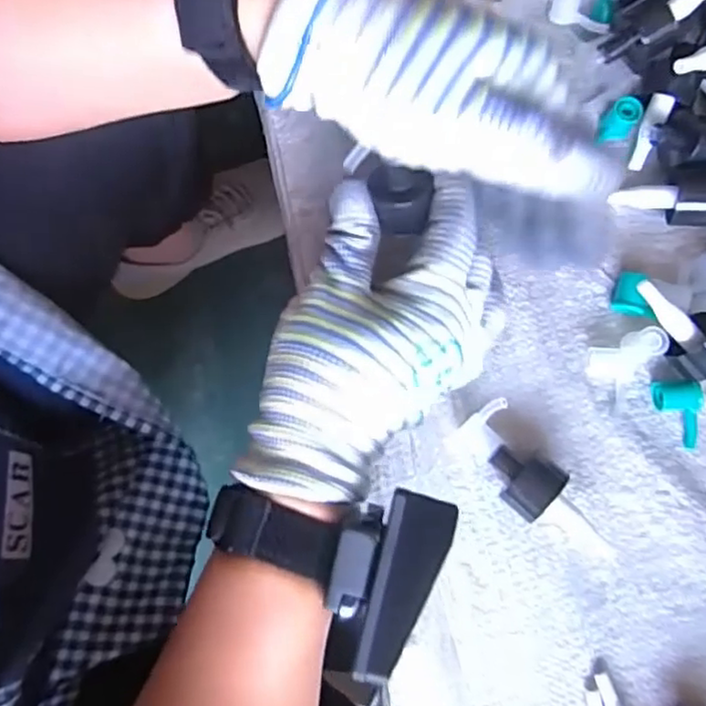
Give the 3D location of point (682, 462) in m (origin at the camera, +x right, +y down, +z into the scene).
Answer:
(0.171, 0.057, 0.345)

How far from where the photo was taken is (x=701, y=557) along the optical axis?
339 mm

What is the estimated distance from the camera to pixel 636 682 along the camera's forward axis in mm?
333

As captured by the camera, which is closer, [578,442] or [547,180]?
[547,180]

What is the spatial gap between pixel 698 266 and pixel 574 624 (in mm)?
196

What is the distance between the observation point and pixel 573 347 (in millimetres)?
353

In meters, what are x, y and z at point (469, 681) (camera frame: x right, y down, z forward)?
(0.057, 0.160, 0.331)

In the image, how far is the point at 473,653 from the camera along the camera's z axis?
33.3 cm

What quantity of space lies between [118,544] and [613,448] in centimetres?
28.1

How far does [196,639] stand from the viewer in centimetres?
25.8

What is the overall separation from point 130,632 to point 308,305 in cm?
21.6

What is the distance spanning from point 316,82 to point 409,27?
4.1 cm

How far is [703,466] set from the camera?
0.347 metres

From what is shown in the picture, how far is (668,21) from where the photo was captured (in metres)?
0.342

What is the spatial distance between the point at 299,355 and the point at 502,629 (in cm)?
17.7

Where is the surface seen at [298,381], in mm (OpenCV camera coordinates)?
(-22, 12, 271)

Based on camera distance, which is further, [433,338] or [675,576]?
[675,576]

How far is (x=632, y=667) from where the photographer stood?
0.334 metres

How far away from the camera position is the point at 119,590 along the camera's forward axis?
14.87 inches

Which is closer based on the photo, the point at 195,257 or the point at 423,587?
the point at 423,587

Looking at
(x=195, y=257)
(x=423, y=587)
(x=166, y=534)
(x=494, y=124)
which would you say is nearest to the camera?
(x=494, y=124)

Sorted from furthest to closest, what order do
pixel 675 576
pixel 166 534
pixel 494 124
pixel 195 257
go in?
1. pixel 195 257
2. pixel 166 534
3. pixel 675 576
4. pixel 494 124

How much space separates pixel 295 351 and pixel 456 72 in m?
0.126
